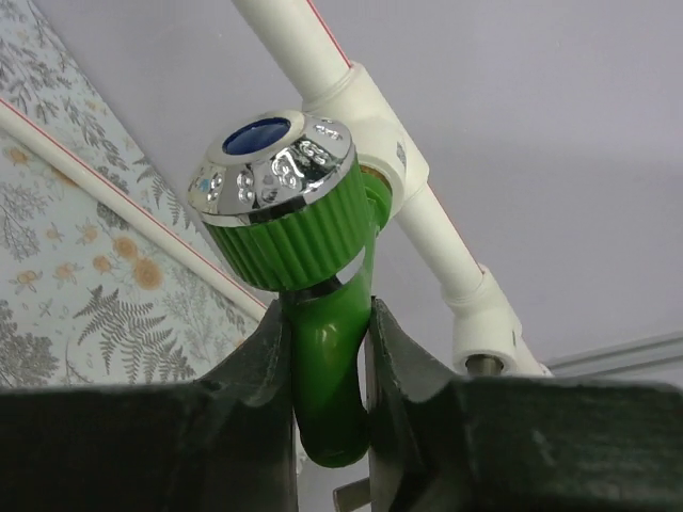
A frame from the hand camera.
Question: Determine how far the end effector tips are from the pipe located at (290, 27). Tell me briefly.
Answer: About 0.105 metres straight-line.

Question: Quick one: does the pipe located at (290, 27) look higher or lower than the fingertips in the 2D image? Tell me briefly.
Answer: In the 2D image, the pipe located at (290, 27) appears higher than the fingertips.

